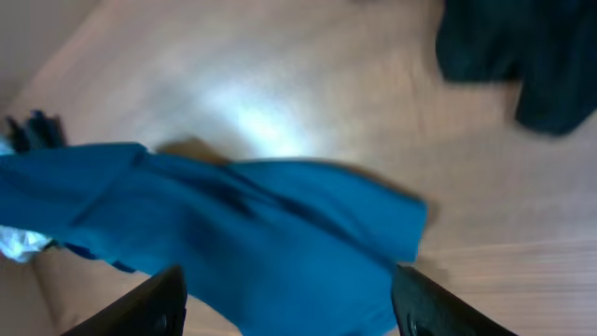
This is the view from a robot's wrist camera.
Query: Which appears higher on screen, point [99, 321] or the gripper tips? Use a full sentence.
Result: In the camera image, the gripper tips appear higher than point [99, 321].
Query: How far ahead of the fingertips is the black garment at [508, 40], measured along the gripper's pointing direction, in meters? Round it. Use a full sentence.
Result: In the pointing direction, the distance still to close between the jaws and the black garment at [508, 40] is 0.19 meters.
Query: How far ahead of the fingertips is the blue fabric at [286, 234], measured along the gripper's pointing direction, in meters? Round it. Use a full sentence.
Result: In the pointing direction, the distance still to close between the jaws and the blue fabric at [286, 234] is 0.24 meters.
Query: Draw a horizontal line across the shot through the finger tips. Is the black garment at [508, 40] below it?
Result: No.
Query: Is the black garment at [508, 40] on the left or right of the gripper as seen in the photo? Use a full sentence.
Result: Relative to the gripper, the black garment at [508, 40] is on the right.
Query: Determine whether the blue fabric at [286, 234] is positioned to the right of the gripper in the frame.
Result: no
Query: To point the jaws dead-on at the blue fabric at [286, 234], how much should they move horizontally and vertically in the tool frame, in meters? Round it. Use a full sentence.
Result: Aligning the claw with the blue fabric at [286, 234] in the gripper's frame takes 0.01 meters to the left and 0.16 meters down.
